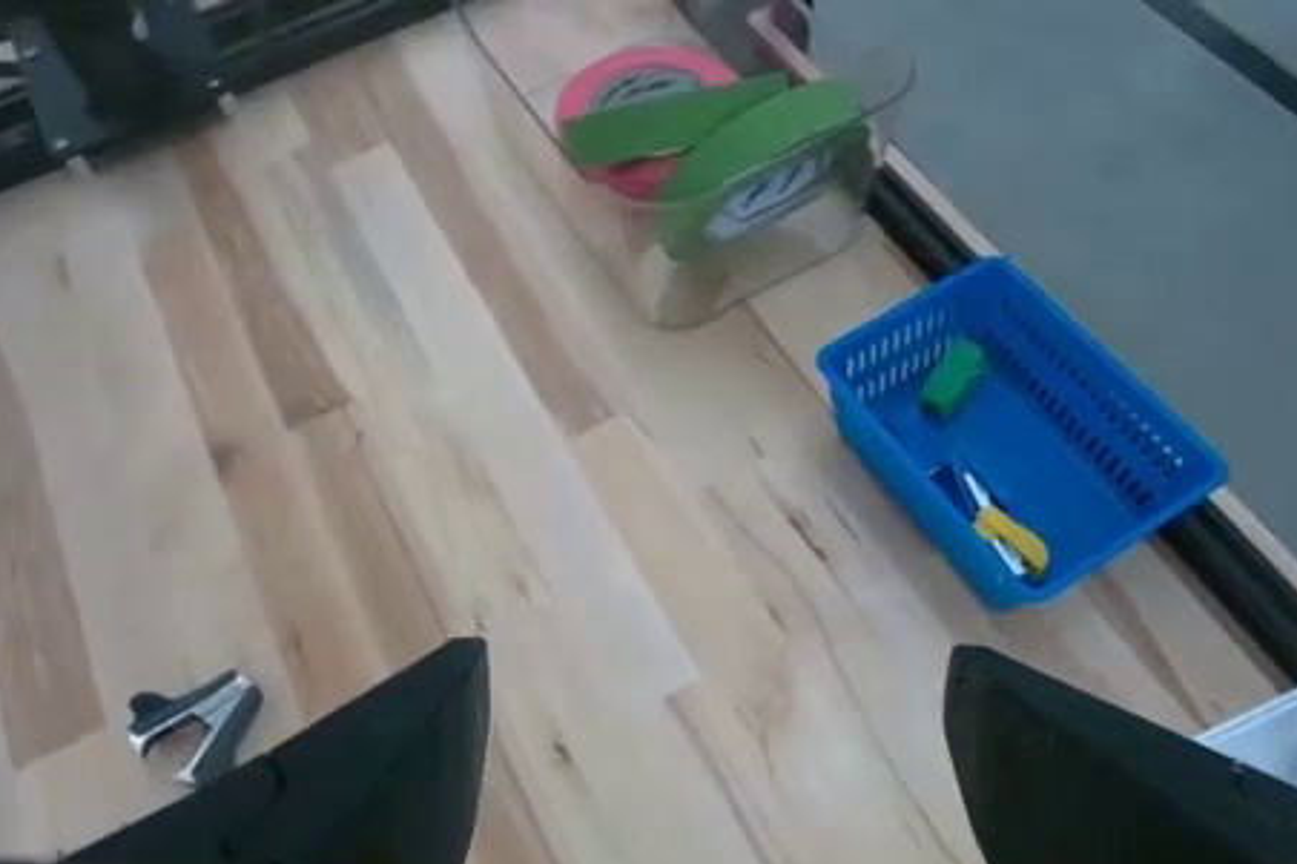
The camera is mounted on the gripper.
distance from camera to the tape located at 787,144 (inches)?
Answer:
17.0 inches or so.
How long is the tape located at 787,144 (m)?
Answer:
About 0.107 metres.
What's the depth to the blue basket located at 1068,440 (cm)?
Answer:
Around 46.5 centimetres.
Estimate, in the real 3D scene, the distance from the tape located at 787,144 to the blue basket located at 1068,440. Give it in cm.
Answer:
Estimated: 20.1 centimetres.
